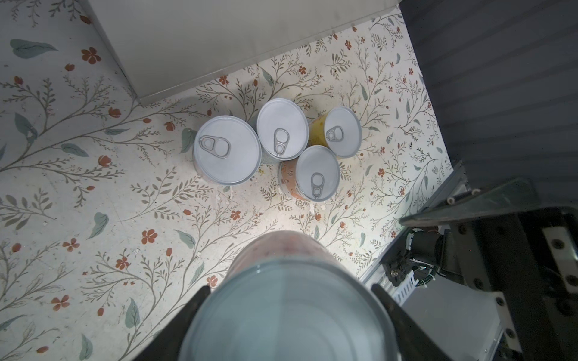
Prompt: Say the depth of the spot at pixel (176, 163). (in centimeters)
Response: around 26.1 centimeters

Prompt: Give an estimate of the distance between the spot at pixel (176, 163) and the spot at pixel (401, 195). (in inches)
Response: around 17.6 inches

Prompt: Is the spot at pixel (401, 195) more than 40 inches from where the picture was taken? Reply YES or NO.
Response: NO

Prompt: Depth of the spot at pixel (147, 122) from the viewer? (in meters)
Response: around 0.248 meters

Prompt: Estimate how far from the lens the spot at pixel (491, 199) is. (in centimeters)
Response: around 13.1 centimeters

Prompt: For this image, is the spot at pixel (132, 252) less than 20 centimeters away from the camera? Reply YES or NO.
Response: NO

